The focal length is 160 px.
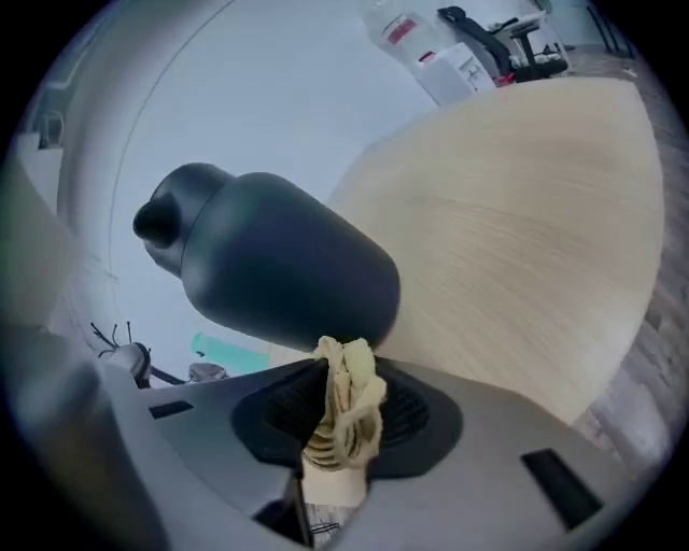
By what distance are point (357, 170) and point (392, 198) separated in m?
0.477

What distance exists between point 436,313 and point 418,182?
9.03 inches

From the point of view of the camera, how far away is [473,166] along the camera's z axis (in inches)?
6.19

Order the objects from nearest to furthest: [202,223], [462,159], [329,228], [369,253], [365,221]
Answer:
[202,223]
[329,228]
[369,253]
[462,159]
[365,221]

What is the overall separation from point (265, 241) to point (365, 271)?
0.259ft

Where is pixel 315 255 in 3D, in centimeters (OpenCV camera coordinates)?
(-2.1, -1.4, 11.0)

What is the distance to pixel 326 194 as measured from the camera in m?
0.890

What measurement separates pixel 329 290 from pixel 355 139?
103.1 centimetres

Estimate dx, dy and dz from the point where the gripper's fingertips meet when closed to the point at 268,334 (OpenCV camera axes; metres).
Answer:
(-0.055, -0.008, 0.011)

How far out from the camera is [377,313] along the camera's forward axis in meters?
0.140

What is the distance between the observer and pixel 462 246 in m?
0.135

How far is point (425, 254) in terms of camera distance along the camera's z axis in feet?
0.555

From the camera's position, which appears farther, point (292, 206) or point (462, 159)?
point (462, 159)

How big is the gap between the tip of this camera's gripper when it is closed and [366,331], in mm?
40

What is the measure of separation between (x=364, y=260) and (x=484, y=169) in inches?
7.49

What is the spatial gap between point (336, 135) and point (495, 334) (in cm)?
106.6

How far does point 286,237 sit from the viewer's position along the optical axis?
9.9cm

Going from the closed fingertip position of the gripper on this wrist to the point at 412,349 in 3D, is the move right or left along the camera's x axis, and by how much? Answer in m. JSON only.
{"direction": "right", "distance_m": 0.065}

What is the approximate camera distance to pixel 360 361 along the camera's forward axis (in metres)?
0.101

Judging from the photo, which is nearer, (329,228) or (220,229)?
(220,229)

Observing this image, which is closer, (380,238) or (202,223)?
(202,223)

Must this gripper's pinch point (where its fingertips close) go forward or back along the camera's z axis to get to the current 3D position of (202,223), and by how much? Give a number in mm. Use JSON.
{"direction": "back", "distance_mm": 27}

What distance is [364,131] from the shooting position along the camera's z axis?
0.759m

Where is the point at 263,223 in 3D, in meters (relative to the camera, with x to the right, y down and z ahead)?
(-0.051, -0.033, 0.091)

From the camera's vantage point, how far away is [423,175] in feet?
0.785

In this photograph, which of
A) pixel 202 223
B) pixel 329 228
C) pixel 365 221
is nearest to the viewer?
pixel 202 223

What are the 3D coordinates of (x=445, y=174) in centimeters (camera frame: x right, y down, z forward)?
(14.4, -14.9, 19.6)
